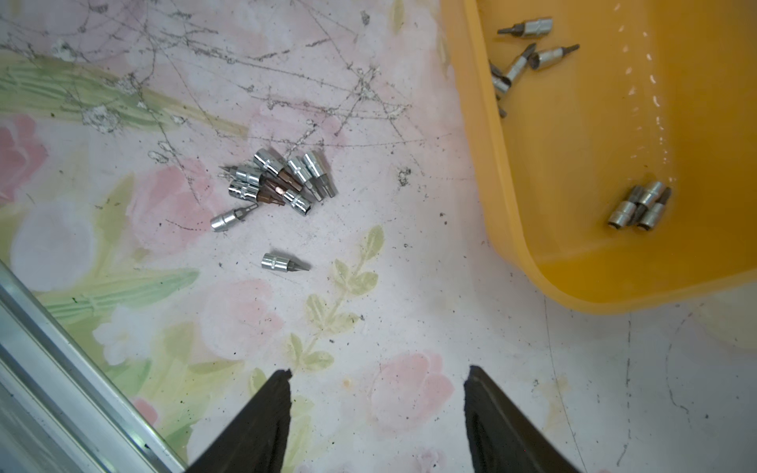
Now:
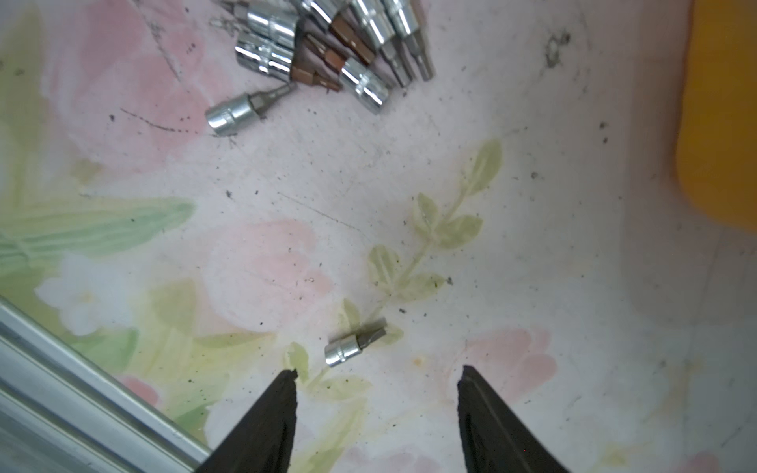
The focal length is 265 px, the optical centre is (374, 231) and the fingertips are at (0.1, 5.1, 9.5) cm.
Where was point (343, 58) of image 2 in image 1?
[285, 189]
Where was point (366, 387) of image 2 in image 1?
[309, 407]
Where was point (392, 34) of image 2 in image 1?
[310, 177]
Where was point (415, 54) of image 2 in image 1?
[324, 185]
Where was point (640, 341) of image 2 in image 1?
[512, 363]
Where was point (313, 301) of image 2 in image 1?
[270, 335]
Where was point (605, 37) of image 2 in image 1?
[430, 169]
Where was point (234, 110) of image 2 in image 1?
[226, 217]
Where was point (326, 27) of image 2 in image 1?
[275, 175]
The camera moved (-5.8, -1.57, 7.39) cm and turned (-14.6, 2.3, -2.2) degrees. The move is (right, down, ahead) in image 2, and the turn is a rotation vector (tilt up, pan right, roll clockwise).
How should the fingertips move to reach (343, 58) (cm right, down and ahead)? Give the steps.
In image 1: (285, 189)
Lens distortion: small
Without the rotation = (285, 189) rotated by (14.6, -2.3, 2.2) degrees = (268, 110)
Parallax in x = 268 - 343 = -75 px
Pixels from centre = 268 - 374 = -106 px
Depth = (focal length * move right - pixels from centre * move ahead) / parallax = (265 * (-5.8) - (-106) * 7.39) / (-75) = (-1537 - (-783.34)) / (-75) = -753.66 / (-75) = 10.0 cm
Right of the camera: about -1.2 cm
Down from the camera: about -6.0 cm
From the fingertips = (right, down, depth) - fingertips = (-1.2, -6.0, 10.0) - (0.1, 5.1, 9.5) = (-1.3, -11.1, 0.5) cm
If I closed now, would that point be between the fingertips? no
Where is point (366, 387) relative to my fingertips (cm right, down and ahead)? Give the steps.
In image 1: (309, 407)
Lens distortion: small
Without the rotation = (309, 407) rotated by (14.6, -2.3, 2.2) degrees = (301, 321)
Parallax in y = 321 - 387 = -66 px
Pixels from centre = 321 - 231 = 90 px
Depth = (focal length * move down - pixels from centre * move ahead) / parallax = (265 * (-1.57) - 90 * 7.39) / (-66) = (-416.05 - 665.1) / (-66) = -1081.15 / (-66) = 16.4 cm
Right of the camera: about -0.5 cm
Down from the camera: about 9.1 cm
From the fingertips = (right, down, depth) - fingertips = (-0.5, 9.1, 16.4) - (0.1, 5.1, 9.5) = (-0.6, 4.0, 6.9) cm
If I closed now, would that point be between the fingertips? no
